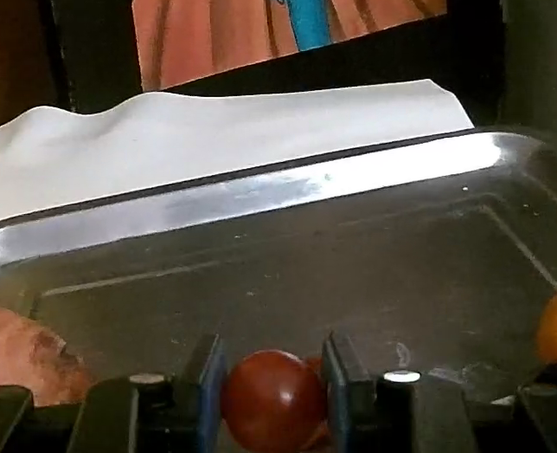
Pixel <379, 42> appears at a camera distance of 0.994 meters.
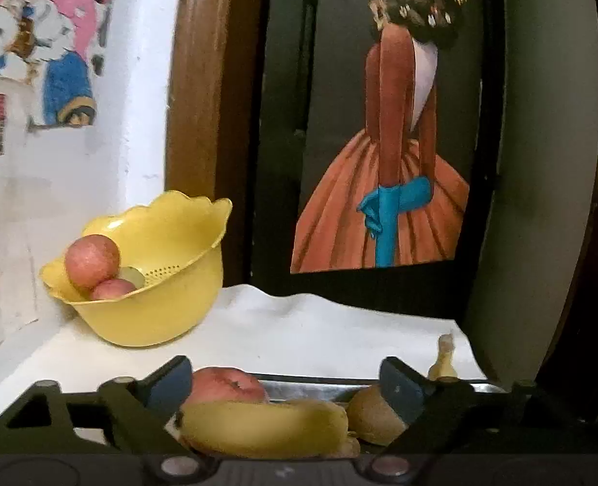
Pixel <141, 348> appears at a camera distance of 0.342 meters.
